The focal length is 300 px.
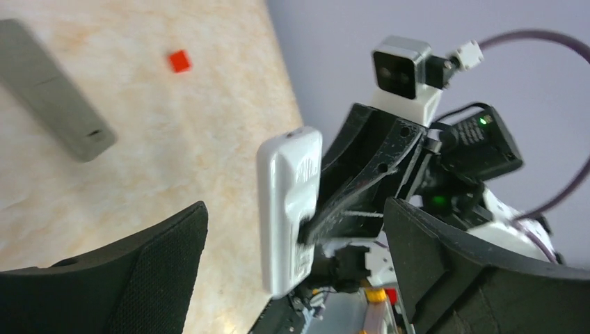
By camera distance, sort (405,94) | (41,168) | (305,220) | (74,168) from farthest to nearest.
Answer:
(74,168), (41,168), (405,94), (305,220)

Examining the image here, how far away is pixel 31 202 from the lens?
0.849 ft

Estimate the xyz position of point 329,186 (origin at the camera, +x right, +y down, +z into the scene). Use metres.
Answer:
(0.023, 0.015, 0.234)

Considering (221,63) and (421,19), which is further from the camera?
(421,19)

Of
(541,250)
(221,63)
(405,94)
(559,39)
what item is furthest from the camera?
(559,39)

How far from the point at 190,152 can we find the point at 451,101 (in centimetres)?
62.8

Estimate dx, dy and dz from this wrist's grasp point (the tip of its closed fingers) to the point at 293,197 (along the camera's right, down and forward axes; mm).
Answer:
(-4, -1, 36)

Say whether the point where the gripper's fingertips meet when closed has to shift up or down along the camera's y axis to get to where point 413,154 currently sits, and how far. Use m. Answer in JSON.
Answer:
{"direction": "up", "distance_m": 0.029}

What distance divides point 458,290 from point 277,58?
75.3 centimetres

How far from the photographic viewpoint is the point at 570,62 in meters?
0.63

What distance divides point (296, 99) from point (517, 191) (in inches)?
24.83

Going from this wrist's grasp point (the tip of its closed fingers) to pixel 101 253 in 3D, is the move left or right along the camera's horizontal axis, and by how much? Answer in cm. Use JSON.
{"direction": "left", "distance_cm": 5.4}

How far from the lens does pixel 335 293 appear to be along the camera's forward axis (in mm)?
798

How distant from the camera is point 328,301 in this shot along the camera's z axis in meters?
0.74

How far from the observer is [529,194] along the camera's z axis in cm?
73.9

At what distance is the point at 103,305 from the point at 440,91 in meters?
0.26

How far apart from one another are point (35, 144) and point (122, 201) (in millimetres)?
95

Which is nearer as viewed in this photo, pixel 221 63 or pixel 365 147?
pixel 365 147

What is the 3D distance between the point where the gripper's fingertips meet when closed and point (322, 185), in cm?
8.6

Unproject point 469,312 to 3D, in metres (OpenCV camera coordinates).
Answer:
(0.045, 0.038, 0.078)

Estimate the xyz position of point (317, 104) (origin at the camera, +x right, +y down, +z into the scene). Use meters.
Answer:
(0.051, -0.181, 0.867)

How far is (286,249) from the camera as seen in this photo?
0.659 ft

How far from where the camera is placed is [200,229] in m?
0.13

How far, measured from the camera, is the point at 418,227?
113mm

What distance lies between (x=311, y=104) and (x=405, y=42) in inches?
25.31

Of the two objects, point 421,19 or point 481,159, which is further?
point 421,19

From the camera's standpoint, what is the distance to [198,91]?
0.48 m
